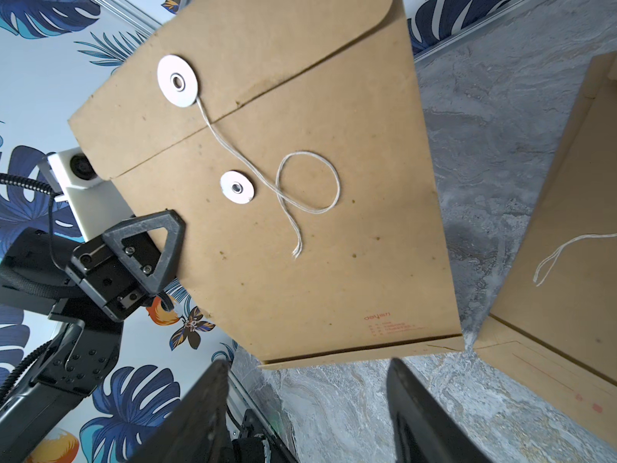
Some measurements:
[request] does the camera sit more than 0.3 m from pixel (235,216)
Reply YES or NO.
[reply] NO.
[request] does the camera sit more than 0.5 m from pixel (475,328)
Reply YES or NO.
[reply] NO.
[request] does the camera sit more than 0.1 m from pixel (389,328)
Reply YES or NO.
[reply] YES.
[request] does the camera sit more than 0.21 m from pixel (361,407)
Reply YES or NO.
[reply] YES.
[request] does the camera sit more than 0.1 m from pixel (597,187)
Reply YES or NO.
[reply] YES.
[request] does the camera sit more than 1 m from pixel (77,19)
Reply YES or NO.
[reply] NO.
